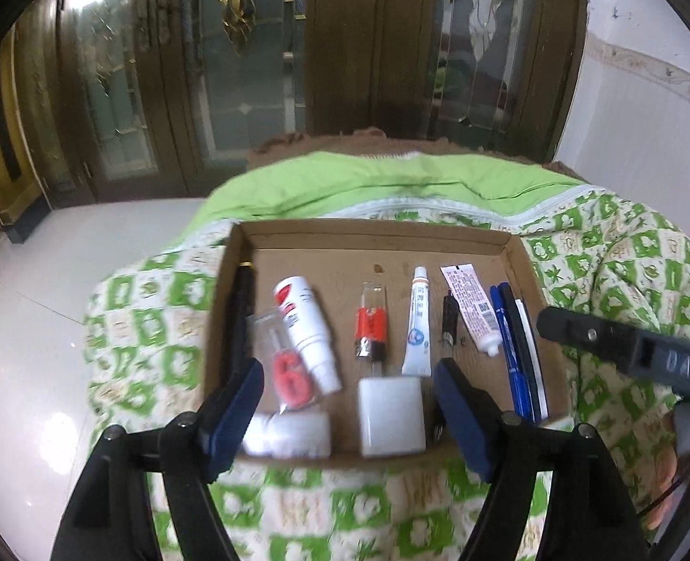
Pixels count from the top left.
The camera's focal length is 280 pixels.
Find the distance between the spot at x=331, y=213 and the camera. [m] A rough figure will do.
0.30 m
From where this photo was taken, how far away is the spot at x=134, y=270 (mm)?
242 mm
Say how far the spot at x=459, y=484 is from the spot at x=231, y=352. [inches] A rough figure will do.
8 in
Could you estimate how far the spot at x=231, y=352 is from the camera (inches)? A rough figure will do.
8 in
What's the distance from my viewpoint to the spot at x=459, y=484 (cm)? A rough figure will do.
16 cm
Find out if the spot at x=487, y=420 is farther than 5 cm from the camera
yes
